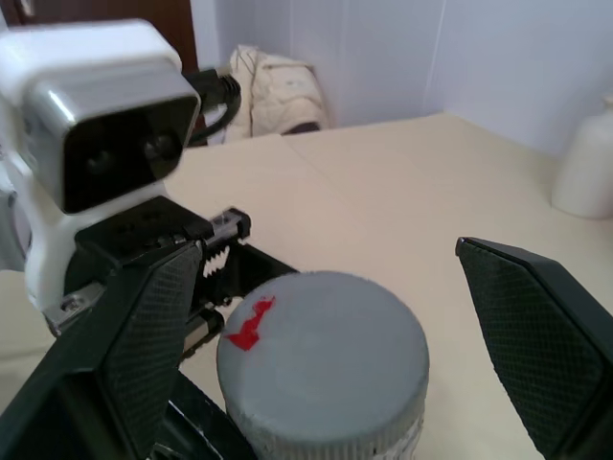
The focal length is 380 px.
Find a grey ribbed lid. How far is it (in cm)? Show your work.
Position in the image: (324, 364)
Opposite edges: (217, 366), (428, 366)
Apparent span = 428 - 217 = 211 px
Physical span ≈ 5.1 cm
Depth = focal length · physical span / apparent span = 380 · 5.1 / 211 = 9.2 cm
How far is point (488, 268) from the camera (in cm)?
8.6
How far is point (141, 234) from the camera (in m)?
0.13
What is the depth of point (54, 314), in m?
0.11
